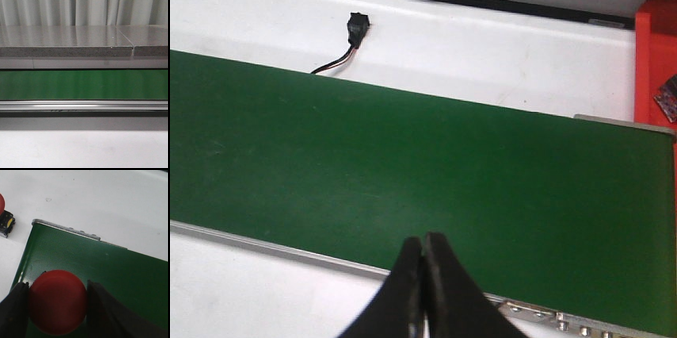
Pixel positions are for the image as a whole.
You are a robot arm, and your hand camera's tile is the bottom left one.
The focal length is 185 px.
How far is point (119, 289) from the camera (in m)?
0.201
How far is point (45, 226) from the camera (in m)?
0.211
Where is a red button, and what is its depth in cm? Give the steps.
Position in the image: (57, 302)
Edge pixels: (57, 269), (57, 335)
Apparent size = 335 − 269 = 66 px
True size ≈ 4.0 cm
Distance from the camera = focal length × true size / apparent size = 185 × 4.0 / 66 = 11.2 cm
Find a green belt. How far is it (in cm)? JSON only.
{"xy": [117, 279], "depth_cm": 20.3}
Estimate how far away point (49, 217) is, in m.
0.288
